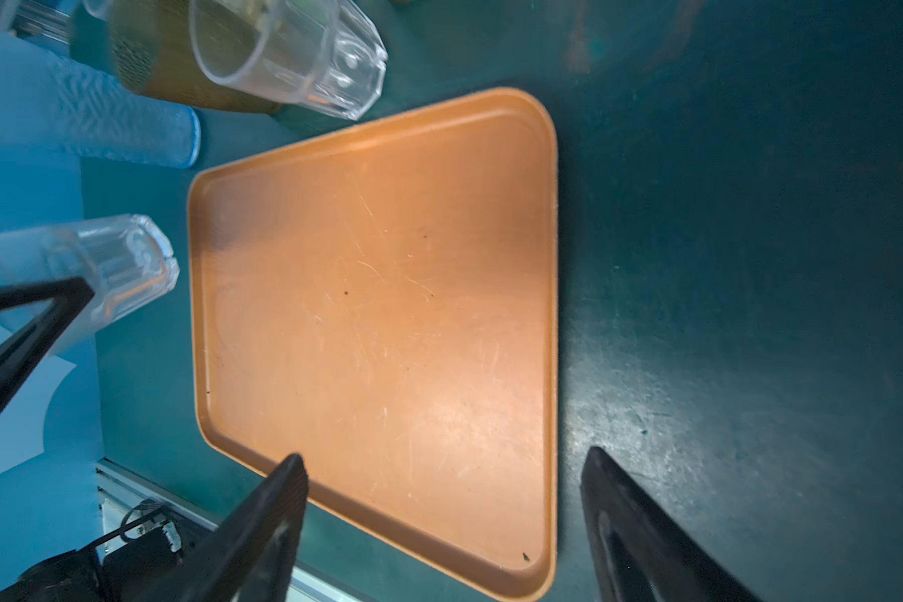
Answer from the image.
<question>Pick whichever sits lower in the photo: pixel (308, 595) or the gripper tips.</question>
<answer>In the photo, pixel (308, 595) appears lower than the gripper tips.</answer>
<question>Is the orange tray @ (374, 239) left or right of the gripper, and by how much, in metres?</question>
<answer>It's 0.040 m to the left.</answer>
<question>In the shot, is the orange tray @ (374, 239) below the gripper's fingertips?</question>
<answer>No.</answer>
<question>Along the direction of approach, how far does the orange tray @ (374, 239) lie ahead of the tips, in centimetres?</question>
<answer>It's 16.7 cm.</answer>
